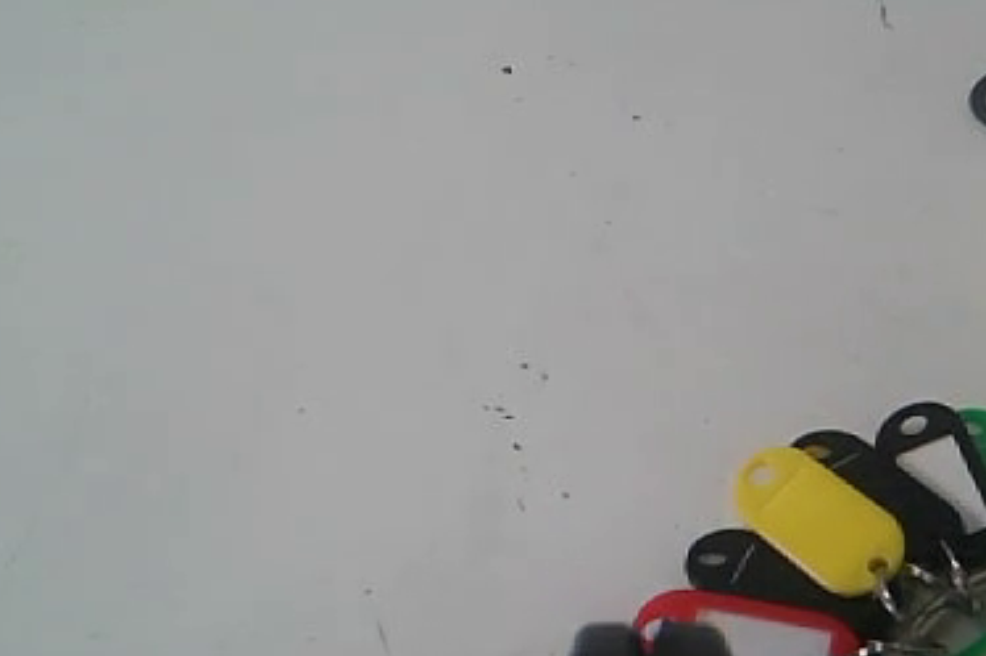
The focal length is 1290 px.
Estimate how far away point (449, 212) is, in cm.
38.4
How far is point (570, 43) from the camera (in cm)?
44.8
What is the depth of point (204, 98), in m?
0.434
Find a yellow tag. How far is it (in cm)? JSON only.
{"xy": [818, 517], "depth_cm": 28.0}
